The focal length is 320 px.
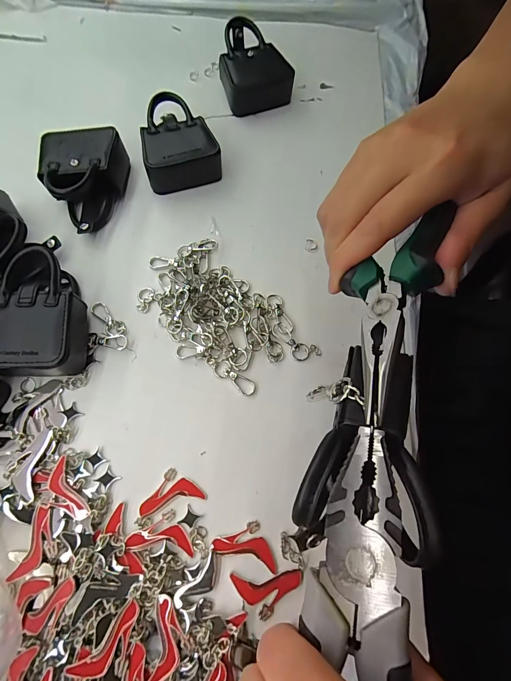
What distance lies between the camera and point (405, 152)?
0.526 ft

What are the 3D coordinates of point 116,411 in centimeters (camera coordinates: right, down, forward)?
(-11.2, 5.7, 25.3)

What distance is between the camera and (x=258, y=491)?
23.9cm

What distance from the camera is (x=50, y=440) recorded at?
9.27 inches

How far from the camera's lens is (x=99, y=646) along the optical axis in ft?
0.626

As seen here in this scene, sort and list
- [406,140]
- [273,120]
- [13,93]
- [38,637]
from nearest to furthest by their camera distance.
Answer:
[406,140]
[38,637]
[273,120]
[13,93]

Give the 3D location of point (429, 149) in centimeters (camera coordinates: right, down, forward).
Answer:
(8.2, -9.0, 15.5)

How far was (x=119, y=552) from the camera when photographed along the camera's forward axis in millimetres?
213

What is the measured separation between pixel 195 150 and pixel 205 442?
0.901 feet

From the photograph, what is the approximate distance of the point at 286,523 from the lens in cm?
23.1

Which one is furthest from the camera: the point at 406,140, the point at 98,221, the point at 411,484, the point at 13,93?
the point at 13,93

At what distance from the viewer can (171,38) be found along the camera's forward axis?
44.8cm

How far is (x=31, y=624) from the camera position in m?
0.198

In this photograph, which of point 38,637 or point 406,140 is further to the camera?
point 38,637

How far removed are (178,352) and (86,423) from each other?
0.297 feet

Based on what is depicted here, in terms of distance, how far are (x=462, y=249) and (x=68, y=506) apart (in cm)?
28.8

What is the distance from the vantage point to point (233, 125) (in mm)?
384

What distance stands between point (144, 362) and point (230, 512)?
0.447ft

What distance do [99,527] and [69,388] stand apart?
10.8 centimetres

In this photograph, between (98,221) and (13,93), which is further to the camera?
(13,93)

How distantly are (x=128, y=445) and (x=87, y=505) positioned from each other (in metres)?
0.046

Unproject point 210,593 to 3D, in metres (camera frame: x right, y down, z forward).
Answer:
(-0.030, 0.168, 0.212)

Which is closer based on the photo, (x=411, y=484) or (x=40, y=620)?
(x=411, y=484)
